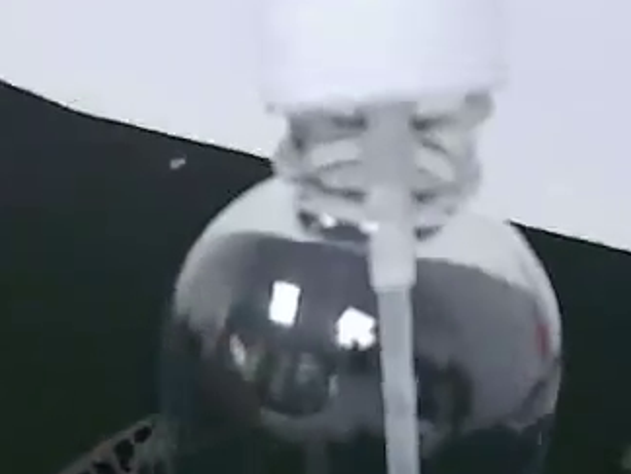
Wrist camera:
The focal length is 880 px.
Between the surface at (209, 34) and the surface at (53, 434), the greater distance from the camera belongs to the surface at (209, 34).
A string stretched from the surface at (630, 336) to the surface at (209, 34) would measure 23.2cm.
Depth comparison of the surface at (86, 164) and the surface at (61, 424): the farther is the surface at (86, 164).
